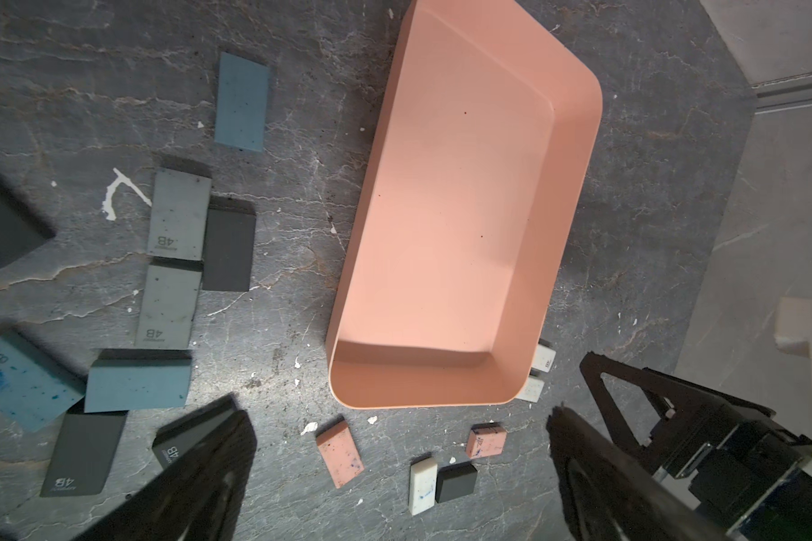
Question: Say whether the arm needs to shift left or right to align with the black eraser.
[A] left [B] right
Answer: A

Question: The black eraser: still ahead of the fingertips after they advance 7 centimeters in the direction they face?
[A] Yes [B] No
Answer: B

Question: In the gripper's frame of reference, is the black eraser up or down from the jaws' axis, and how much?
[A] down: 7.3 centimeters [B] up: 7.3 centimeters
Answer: A

